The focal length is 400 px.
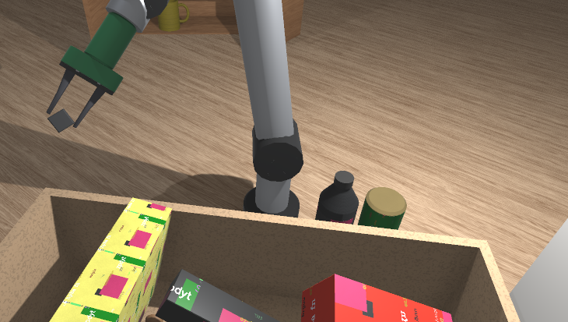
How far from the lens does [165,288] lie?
2.030 feet

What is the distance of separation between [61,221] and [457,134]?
92.3cm

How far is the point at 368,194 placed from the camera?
0.66 metres

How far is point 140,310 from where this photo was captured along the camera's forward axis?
20.02 inches

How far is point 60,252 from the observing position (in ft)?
1.86

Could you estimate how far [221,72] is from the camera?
47.61 inches

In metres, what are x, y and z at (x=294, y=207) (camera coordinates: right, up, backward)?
(0.019, -0.085, -0.739)

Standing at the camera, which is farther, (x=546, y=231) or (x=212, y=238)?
(x=546, y=231)

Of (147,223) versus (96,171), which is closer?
(147,223)

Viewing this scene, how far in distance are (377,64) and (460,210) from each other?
2.222ft

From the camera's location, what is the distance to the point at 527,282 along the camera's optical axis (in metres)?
0.51

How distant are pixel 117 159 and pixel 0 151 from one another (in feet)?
0.83

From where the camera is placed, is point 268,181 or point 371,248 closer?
point 371,248

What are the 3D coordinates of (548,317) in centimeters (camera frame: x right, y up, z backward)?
(30.3, -17.9, -46.2)

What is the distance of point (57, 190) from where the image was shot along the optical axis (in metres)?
0.53

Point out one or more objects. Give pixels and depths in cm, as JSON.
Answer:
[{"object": "cube", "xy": [61, 120], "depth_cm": 59.1}, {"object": "box", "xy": [222, 317], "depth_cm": 49.4}]

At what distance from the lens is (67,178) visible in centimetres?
79.5

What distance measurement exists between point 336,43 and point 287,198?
0.91 m
